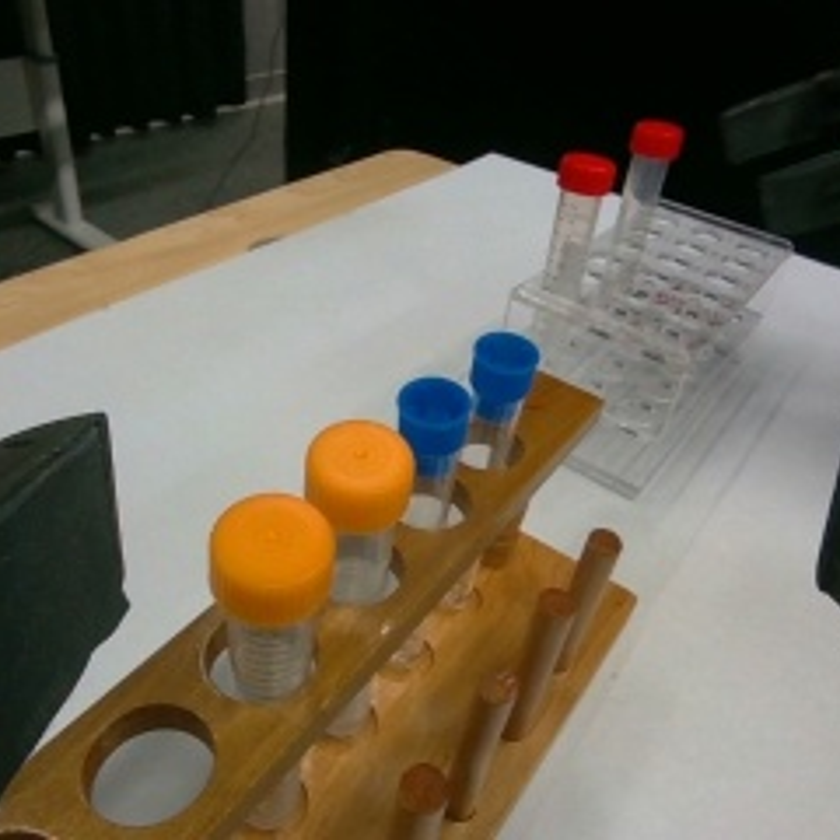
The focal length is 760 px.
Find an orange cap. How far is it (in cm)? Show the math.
Location: (271, 544)
Edges: (273, 495), (273, 624)
Apparent size = 624 − 495 = 129 px
Real size ≈ 2.1 cm
Distance = focal length × real size / apparent size = 760 × 2.1 / 129 = 12.4 cm
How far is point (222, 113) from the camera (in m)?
2.633
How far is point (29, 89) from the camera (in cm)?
161.2
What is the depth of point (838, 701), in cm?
25.8
